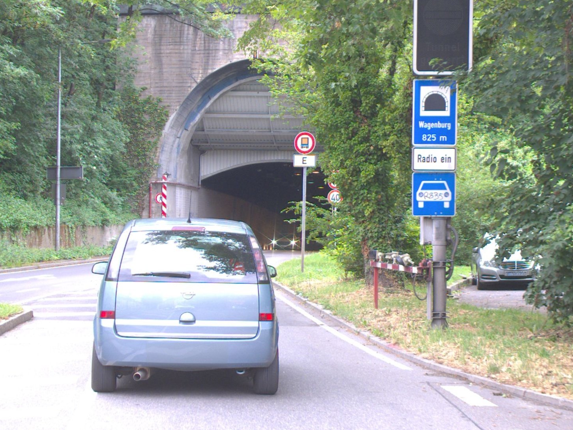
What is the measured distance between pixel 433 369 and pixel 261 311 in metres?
4.39

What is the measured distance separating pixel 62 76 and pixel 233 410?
42057 mm

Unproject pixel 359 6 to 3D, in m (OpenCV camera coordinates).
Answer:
(1.12, -3.19, 20.82)

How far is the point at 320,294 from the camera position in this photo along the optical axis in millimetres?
26880

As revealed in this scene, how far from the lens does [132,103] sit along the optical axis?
2446 inches

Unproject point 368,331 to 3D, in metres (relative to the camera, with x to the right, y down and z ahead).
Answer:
(1.17, 1.67, 19.41)

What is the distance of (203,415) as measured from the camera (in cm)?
1095

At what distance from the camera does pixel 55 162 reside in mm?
56130

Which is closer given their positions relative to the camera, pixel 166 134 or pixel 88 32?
pixel 88 32

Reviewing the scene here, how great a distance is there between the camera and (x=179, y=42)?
240 feet

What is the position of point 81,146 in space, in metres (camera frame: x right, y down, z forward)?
(-8.74, -2.91, 57.71)

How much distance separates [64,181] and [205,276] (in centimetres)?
4883

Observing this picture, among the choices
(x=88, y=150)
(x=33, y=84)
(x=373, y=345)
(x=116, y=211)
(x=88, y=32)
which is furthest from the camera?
(x=116, y=211)

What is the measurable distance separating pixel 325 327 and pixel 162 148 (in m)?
52.9

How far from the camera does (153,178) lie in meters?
73.2

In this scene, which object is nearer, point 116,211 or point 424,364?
point 424,364

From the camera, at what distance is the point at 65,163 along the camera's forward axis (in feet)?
204

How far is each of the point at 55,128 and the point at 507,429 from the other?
45478 mm

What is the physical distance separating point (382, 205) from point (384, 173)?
2.08 ft

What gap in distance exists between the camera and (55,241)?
51860 mm

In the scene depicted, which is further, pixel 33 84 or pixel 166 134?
pixel 166 134

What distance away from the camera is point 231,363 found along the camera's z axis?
1119 cm

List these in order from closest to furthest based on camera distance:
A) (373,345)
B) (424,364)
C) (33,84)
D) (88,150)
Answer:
(424,364) < (373,345) < (33,84) < (88,150)
